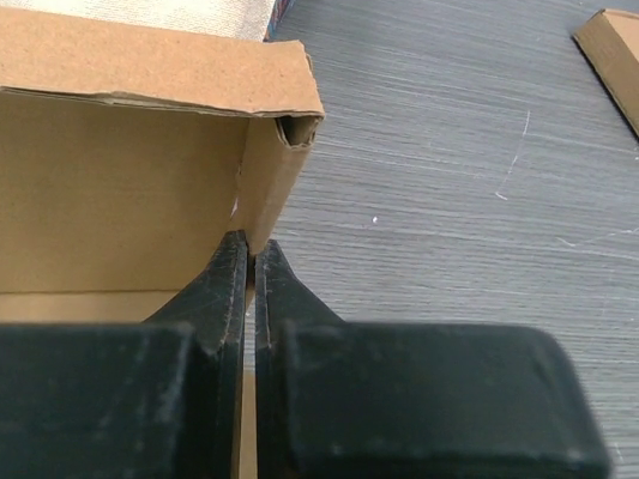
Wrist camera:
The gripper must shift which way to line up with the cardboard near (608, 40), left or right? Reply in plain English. Pretty sure it's right.
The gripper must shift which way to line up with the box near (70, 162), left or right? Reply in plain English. Pretty sure it's left.
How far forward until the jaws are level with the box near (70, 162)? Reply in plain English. 0.4 inches forward.
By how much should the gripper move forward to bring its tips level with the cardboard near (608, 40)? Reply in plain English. The cardboard near (608, 40): 10.5 inches.
